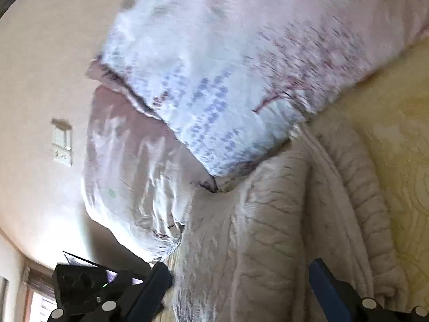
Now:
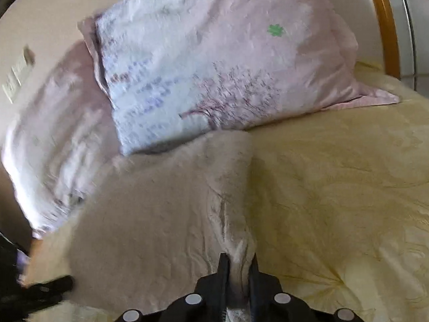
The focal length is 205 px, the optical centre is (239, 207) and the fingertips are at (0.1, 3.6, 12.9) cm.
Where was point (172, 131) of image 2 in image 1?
[253, 131]
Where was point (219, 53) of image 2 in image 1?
[257, 18]
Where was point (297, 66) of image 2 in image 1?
out of view
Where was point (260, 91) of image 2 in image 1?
[337, 44]
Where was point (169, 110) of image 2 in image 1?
[238, 110]
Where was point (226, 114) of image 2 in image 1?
[311, 88]
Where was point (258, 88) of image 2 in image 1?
[333, 40]
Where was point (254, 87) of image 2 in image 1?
[328, 41]
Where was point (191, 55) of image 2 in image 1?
[224, 37]
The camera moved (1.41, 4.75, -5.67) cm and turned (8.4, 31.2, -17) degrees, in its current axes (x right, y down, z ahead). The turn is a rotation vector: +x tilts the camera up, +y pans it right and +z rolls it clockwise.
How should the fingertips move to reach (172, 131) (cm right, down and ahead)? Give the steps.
Same point in image 1: (253, 131)
Lens distortion: too large to triangulate
Estimated depth ≈ 26.9 cm
Right of the camera ≈ -9.6 cm
Down from the camera ≈ -11.0 cm
Offset = (right, down, depth) - fingertips = (-9.6, -11.0, 26.9) - (0.1, 3.6, 12.9) = (-9.7, -14.6, 14.0) cm
Between the fingers? no
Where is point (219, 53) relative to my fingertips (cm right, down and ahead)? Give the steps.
Same point in image 1: (257, 18)
Lens distortion: too large to triangulate
Estimated depth ≈ 20.6 cm
Right of the camera ≈ -2.6 cm
Down from the camera ≈ -19.7 cm
Offset = (right, down, depth) - fingertips = (-2.6, -19.7, 20.6) - (0.1, 3.6, 12.9) = (-2.7, -23.3, 7.7) cm
Between the fingers? no
